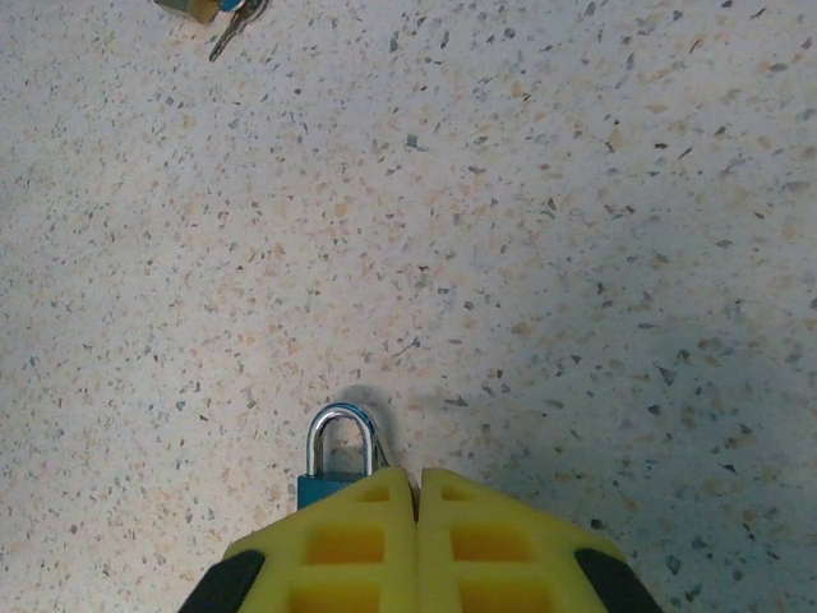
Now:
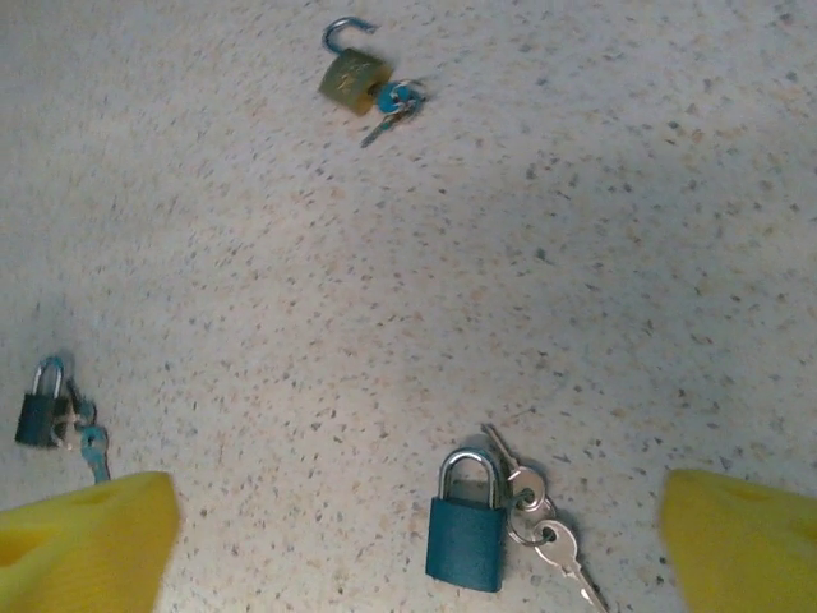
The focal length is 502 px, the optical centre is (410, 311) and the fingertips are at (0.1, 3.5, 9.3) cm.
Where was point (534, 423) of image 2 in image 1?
[419, 360]
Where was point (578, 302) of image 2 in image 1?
[461, 192]
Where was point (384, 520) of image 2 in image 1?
[259, 511]
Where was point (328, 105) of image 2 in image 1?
[175, 21]
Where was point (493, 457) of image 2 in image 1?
[371, 413]
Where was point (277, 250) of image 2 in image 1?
[133, 203]
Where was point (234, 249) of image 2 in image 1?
[90, 211]
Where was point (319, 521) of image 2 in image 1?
[190, 523]
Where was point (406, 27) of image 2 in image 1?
out of view
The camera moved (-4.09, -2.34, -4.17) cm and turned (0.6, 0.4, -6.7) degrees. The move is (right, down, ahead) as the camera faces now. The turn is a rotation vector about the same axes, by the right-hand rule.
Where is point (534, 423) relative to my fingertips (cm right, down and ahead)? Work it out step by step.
In image 1: (419, 360)
Lens distortion: small
Without the rotation = (419, 360) rotated by (-0.6, -0.4, 6.7) degrees = (409, 366)
Disparity in x = 409 - 534 = -125 px
Pixels from centre = 409 - 410 = -1 px
Depth = (focal length · move right - pixels from centre · move ahead) / disparity = (502 · (-4.09) - (-1) · (-4.17)) / (-125) = (-2053.18 - 4.17) / (-125) = -2057.35 / (-125) = 16.5 cm
Right of the camera = (x - centre x) · depth / focal length = (534 - 410) · 16.5 / 502 = 4.1 cm
Down from the camera = (y - centre y) · depth / focal length = (423 - 311) · 16.5 / 502 = 3.7 cm
Offset = (right, down, depth) - fingertips = (4.1, 3.7, 16.5) - (0.1, 3.5, 9.3) = (4.0, 0.2, 7.2) cm
Would closing now pinch that exact spot? no
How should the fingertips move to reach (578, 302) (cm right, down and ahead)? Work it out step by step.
In image 1: (461, 192)
Lens distortion: small
Without the rotation = (461, 192) rotated by (-0.6, -0.4, 6.7) degrees = (471, 204)
Disparity in x = 471 - 578 = -107 px
Pixels from centre = 471 - 410 = 61 px
Depth = (focal length · move right - pixels from centre · move ahead) / disparity = (502 · (-4.09) - 61 · (-4.17)) / (-107) = (-2053.18 - (-254.37)) / (-107) = -1798.81 / (-107) = 16.8 cm
Right of the camera = (x - centre x) · depth / focal length = (578 - 410) · 16.8 / 502 = 5.6 cm
Down from the camera = (y - centre y) · depth / focal length = (302 - 311) · 16.8 / 502 = -0.3 cm
Offset = (right, down, depth) - fingertips = (5.6, -0.3, 16.8) - (0.1, 3.5, 9.3) = (5.5, -3.8, 7.5) cm
Would closing now pinch that exact spot? no
